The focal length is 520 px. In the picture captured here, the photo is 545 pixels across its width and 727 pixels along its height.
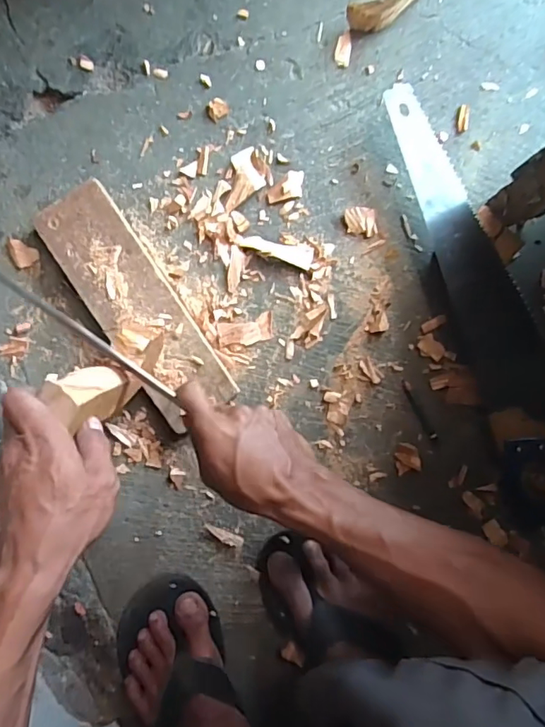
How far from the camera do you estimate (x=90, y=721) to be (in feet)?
1.82

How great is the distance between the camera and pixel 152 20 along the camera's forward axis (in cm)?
56.3

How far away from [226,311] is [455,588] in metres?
0.35

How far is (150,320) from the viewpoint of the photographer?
1.778ft

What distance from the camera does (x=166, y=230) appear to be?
22.31 inches

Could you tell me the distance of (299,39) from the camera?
567mm

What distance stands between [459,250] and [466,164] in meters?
0.11

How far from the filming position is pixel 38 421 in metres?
0.36

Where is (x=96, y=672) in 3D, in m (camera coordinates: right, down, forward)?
(-0.191, 0.335, 0.560)

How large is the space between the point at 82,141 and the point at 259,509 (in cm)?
43.7

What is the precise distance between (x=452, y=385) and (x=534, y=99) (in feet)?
1.08

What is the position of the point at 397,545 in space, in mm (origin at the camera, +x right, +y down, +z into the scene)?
(90, 131, 371)

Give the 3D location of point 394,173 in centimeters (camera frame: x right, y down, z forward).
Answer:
(13.4, -21.0, 57.1)

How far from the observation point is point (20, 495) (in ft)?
1.12

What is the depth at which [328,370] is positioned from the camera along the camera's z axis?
1.868 ft

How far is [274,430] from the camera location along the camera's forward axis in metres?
0.43

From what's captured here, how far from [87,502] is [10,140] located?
431 mm

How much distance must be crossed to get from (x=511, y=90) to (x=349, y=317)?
0.31 meters
